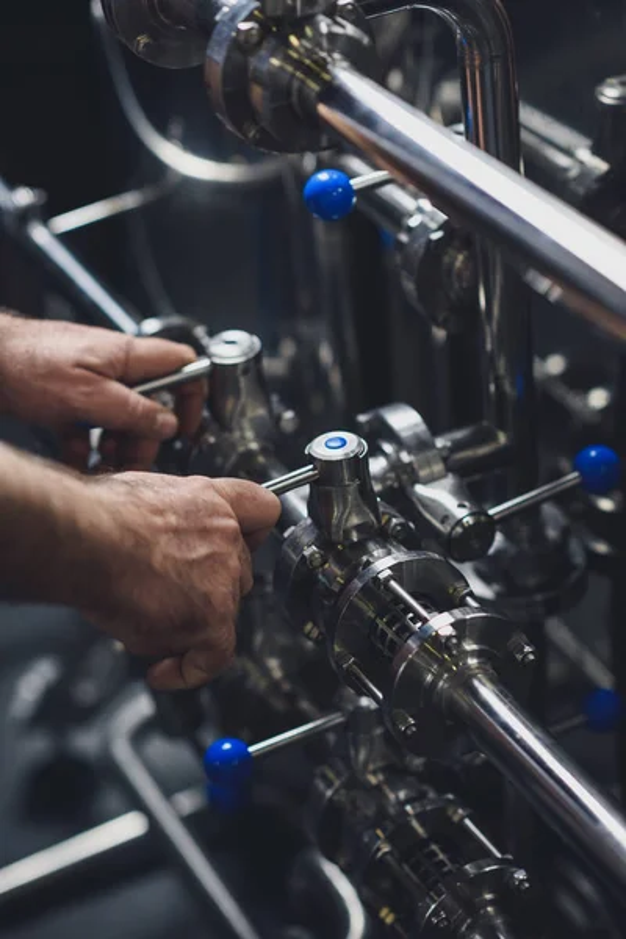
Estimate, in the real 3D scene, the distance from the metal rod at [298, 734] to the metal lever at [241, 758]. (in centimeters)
The distance is about 4.5 cm.
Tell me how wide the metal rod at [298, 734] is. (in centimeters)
I'd say 1.0 cm.
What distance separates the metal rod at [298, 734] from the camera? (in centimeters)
Somewhere near 151.0 cm.
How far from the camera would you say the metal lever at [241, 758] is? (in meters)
About 1.498 m from the camera.
